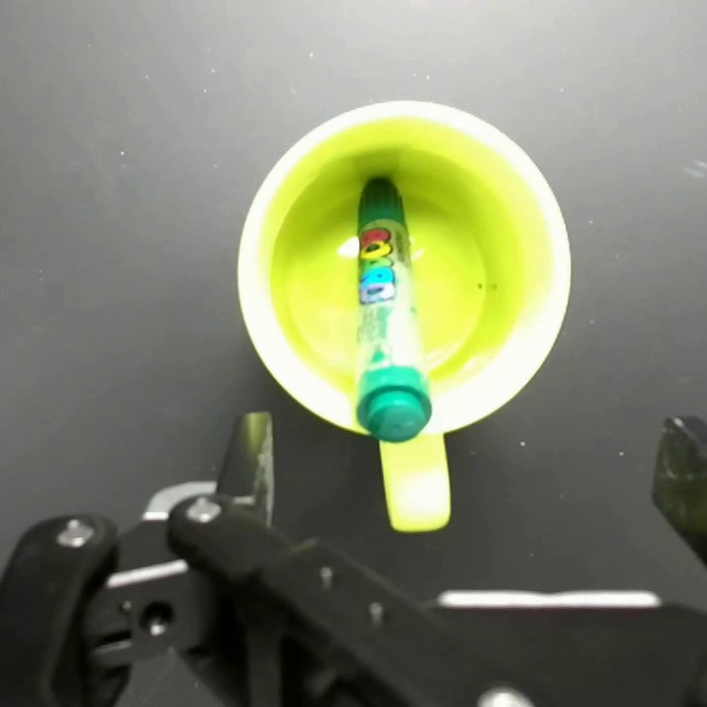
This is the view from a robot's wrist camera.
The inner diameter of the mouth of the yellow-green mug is 3.1 inches.
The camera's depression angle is 87 deg.
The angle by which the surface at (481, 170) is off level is 88 deg.
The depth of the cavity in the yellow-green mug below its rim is 3.7 inches.
